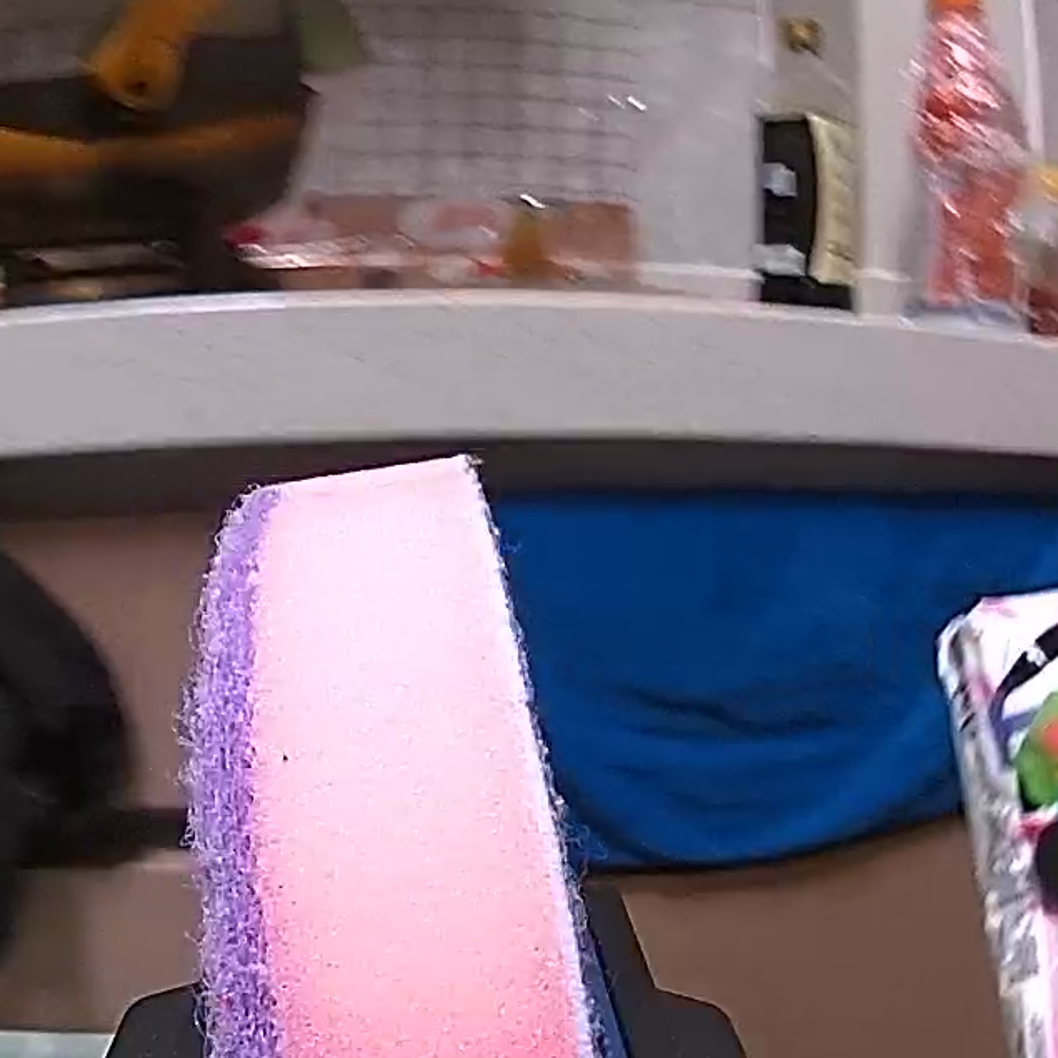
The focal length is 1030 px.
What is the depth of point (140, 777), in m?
0.427
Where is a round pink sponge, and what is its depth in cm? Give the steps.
Location: (384, 900)
Edge pixels: (201, 943), (567, 853)
Apparent size = √((567 − 201)² + (943 − 853)²) = 377 px
Real size ≈ 2.9 cm
Distance = focal length × real size ÷ apparent size = 1030 × 2.9 ÷ 377 = 7.9 cm
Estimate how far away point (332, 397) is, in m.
0.367
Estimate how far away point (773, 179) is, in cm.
71.0
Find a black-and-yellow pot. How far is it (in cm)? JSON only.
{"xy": [100, 167], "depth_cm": 52.7}
